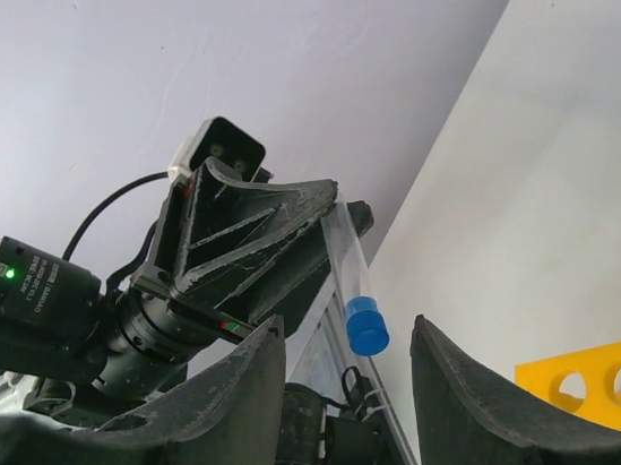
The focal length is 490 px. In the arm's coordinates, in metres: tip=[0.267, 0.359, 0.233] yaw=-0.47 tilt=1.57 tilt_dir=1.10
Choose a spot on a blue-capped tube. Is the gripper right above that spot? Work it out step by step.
Blue-capped tube: at (368, 333)
Going straight down, the gripper lands at: (360, 330)
Error right in the picture ≈ 0.001 m
Error up in the picture ≈ 0.000 m
Picture right, in the arm's axes = (cos(yaw), sin(yaw)) = (cos(-0.47), sin(-0.47)) = (0.892, -0.453)
Picture up, in the arm's axes = (-sin(yaw), cos(yaw)) = (0.453, 0.892)
Move = error right * picture right + error up * picture up = 0.001 * (0.892, -0.453) + 0.000 * (0.453, 0.892) = (0.001, 0.000) m
New position = tip + move = (0.267, 0.359) + (0.001, 0.000) = (0.268, 0.359) m
Length of the move = sqrt(0.001^2 + 0.000^2) = 0.001 m
Lined up (within 0.02 m)? 0.001 < 0.02, so yes
